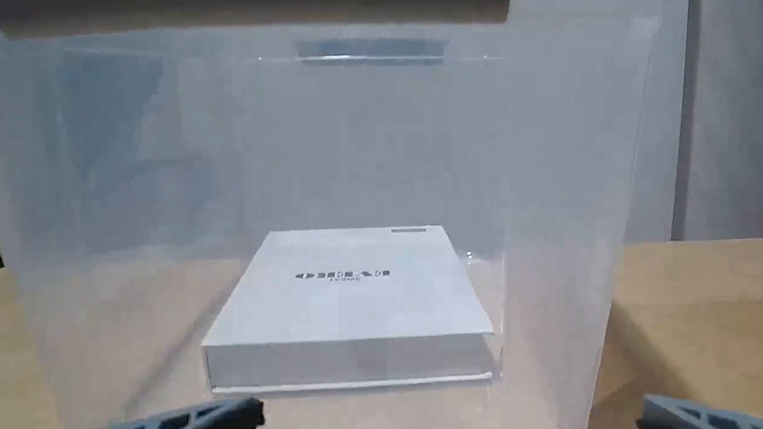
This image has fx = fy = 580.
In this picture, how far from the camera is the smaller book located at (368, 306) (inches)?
8.5 in
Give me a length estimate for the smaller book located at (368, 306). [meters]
0.099 m
